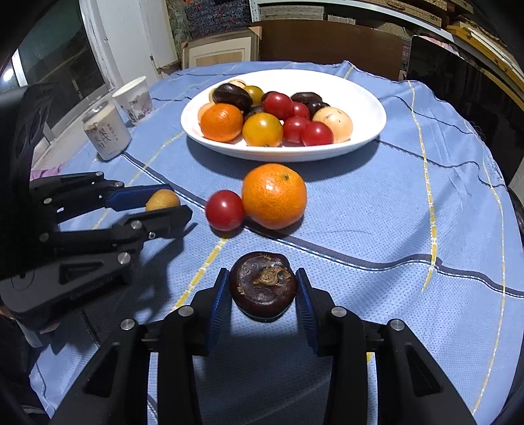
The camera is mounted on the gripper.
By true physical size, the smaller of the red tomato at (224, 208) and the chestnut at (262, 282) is the red tomato.
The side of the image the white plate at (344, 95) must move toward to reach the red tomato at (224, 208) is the left.
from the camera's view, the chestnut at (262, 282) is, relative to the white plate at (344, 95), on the left.
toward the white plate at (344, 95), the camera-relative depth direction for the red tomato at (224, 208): farther
